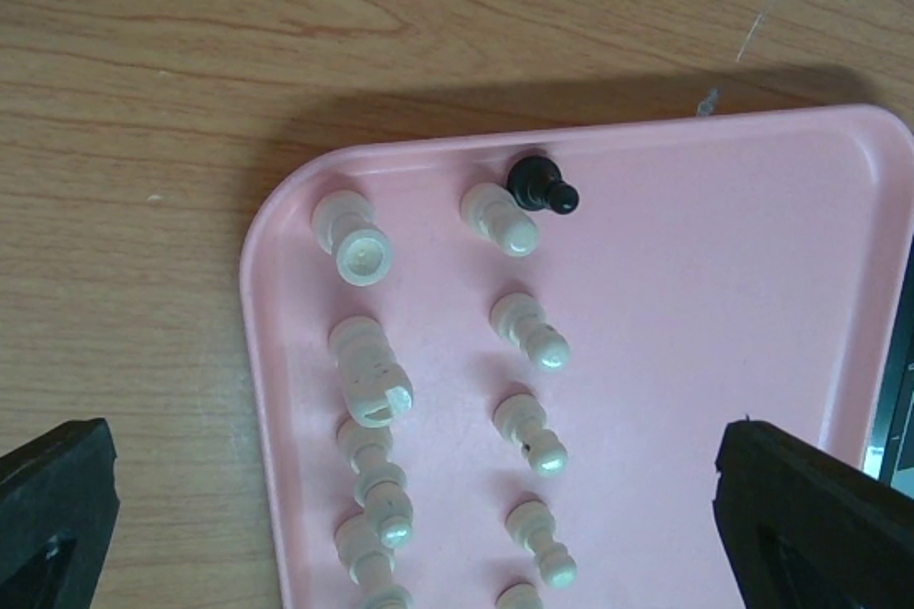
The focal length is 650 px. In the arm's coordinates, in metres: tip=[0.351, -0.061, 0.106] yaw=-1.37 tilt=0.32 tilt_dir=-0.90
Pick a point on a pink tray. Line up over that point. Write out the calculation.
Pink tray: pixel (720, 280)
Where the gripper would land: (322, 260)
Gap right in the picture ~ 0.133 m
Gap up in the picture ~ -0.019 m
Picture right, in the arm's axes = (cos(yaw), sin(yaw)) = (cos(-1.37), sin(-1.37)) = (0.199, -0.980)
Picture up, in the arm's axes = (-sin(yaw), cos(yaw)) = (0.980, 0.199)
Move = gap right * picture right + gap up * picture up = 0.133 * (0.199, -0.980) + (-0.019) * (0.980, 0.199) = (0.008, -0.134) m
New position = tip + move = (0.351, -0.061) + (0.008, -0.134) = (0.359, -0.195) m
Distance to move = sqrt(0.008**2 + (-0.134)**2) = 0.134 m
Lined up already (within 0.02 m)? 0.134 >= 0.02, so no
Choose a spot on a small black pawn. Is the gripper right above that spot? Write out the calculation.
Small black pawn: pixel (538, 188)
Where the gripper would land: (322, 260)
Gap right in the picture ~ 0.057 m
Gap up in the picture ~ 0.020 m
Picture right, in the arm's axes = (cos(yaw), sin(yaw)) = (cos(-1.37), sin(-1.37)) = (0.199, -0.980)
Picture up, in the arm's axes = (-sin(yaw), cos(yaw)) = (0.980, 0.199)
Move = gap right * picture right + gap up * picture up = 0.057 * (0.199, -0.980) + 0.020 * (0.980, 0.199) = (0.031, -0.052) m
New position = tip + move = (0.351, -0.061) + (0.031, -0.052) = (0.382, -0.113) m
Distance to move = sqrt(0.031**2 + (-0.052)**2) = 0.061 m
Lined up (within 0.02 m)? 0.061 >= 0.02, so no
